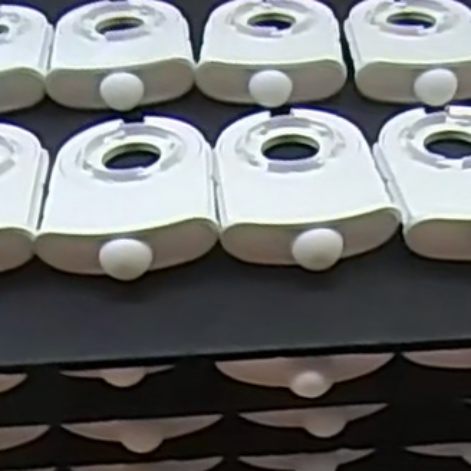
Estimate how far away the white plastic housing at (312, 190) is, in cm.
32.7
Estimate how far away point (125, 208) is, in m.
0.318
